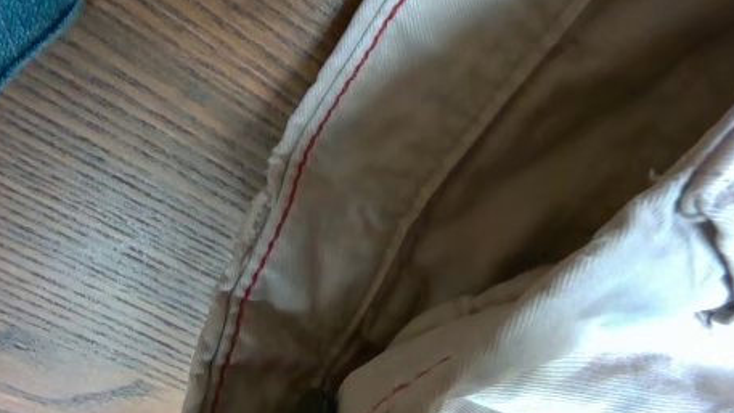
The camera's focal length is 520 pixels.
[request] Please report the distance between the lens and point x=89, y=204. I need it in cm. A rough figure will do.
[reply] 13 centimetres.
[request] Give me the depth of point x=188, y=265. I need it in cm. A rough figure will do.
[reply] 14 centimetres.
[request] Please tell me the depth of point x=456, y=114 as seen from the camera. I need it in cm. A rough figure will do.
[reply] 13 centimetres.
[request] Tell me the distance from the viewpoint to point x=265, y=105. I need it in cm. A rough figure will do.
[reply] 12 centimetres.
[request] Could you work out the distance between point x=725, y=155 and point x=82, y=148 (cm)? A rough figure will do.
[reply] 15 centimetres.
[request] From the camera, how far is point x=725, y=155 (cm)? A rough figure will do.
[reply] 12 centimetres.
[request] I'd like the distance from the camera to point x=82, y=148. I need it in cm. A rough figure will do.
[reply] 12 centimetres.
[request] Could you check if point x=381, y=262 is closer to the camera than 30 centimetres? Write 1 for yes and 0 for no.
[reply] 1
